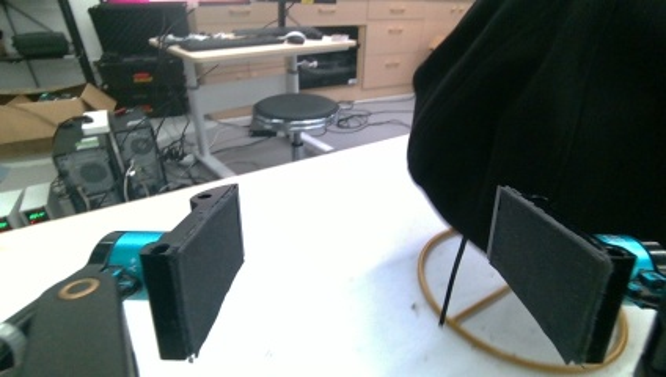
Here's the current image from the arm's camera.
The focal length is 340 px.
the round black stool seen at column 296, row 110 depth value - 1197 millimetres
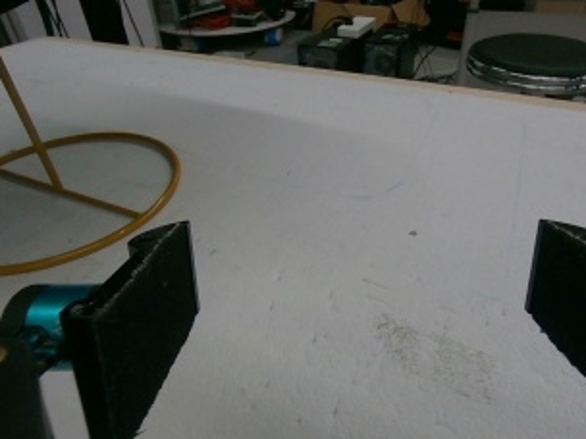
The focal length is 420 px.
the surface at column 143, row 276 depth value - 77 millimetres
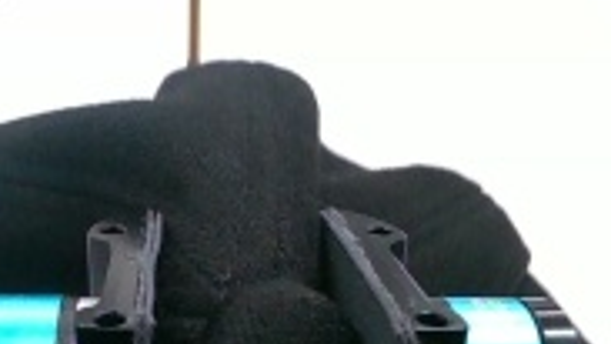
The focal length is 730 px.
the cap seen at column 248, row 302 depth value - 95 millimetres
